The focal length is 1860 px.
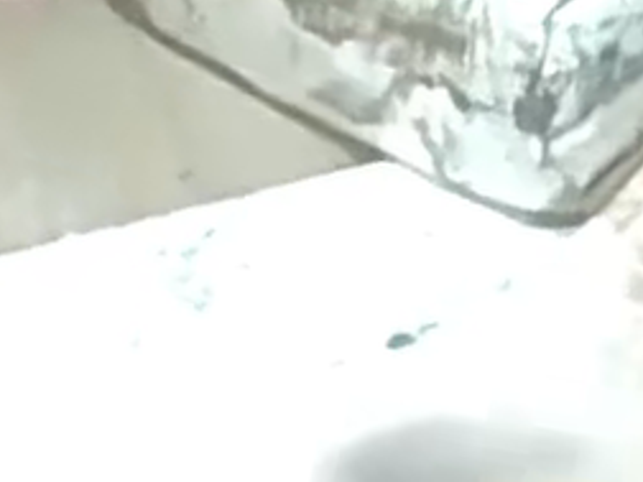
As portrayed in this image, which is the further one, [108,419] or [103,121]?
[103,121]

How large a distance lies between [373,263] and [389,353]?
0.150 feet

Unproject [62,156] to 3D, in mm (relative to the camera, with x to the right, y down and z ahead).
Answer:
(-103, -34, 747)

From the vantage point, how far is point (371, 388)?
637 millimetres

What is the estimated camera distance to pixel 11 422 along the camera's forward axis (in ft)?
2.110

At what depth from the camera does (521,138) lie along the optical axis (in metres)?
0.653

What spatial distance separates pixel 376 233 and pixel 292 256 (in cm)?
3.3

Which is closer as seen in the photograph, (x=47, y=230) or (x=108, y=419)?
(x=108, y=419)

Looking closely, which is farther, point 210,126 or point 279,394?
point 210,126

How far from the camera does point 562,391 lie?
62.7 cm

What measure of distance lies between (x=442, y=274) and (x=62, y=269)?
142mm

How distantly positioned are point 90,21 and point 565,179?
0.226m

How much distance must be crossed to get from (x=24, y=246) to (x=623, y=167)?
0.231m

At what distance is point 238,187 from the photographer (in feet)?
2.441

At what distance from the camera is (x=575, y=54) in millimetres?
634

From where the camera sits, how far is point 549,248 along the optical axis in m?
0.680

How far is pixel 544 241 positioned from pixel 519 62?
0.077 m

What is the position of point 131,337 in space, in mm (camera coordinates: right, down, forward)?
(-67, 34, 666)

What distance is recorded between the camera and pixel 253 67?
0.761 metres

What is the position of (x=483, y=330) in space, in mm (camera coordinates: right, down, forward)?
(57, 31, 652)

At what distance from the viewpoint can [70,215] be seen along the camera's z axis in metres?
0.722
